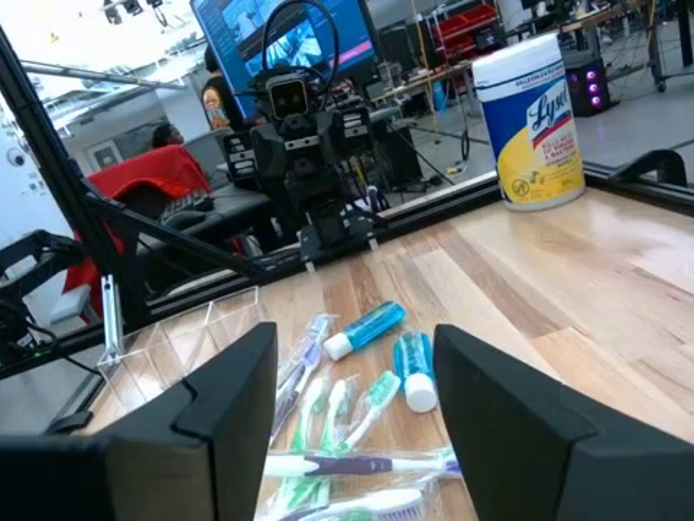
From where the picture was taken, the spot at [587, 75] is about 469.7 cm away.
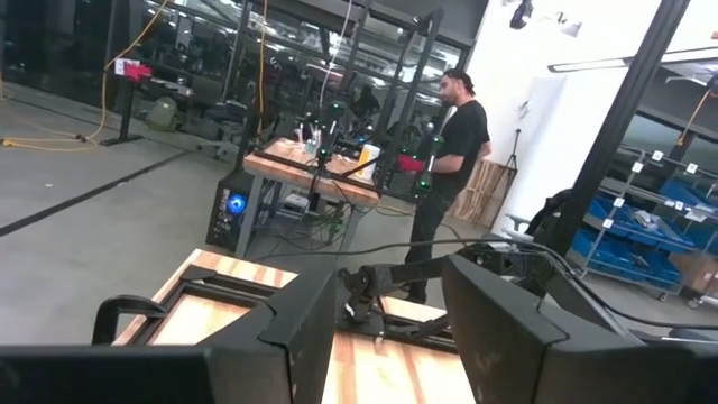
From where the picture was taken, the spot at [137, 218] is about 273.2 cm away.
